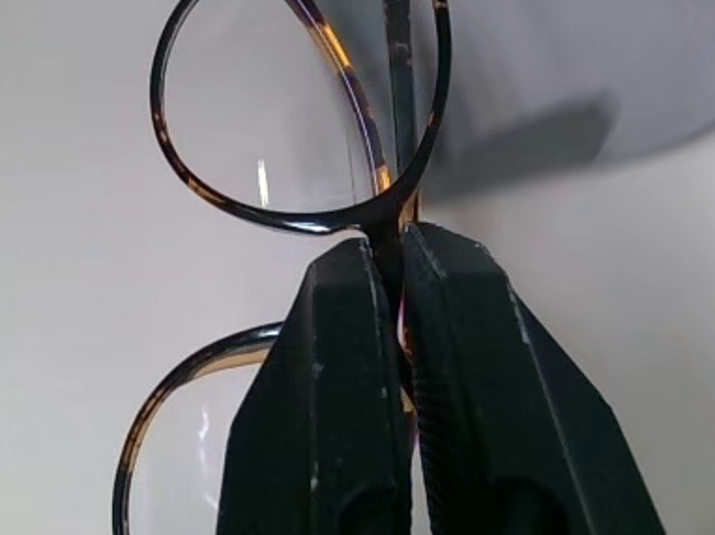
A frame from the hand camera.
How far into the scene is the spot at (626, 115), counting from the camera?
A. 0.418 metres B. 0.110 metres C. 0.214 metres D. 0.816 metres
C.
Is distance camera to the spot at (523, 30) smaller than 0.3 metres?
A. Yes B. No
A.
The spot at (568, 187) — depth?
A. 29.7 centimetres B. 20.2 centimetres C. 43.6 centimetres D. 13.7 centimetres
B.
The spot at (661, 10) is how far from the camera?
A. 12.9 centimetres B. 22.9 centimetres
B.
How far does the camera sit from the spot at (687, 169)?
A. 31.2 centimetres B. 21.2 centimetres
B.
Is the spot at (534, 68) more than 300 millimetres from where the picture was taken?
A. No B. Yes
A.
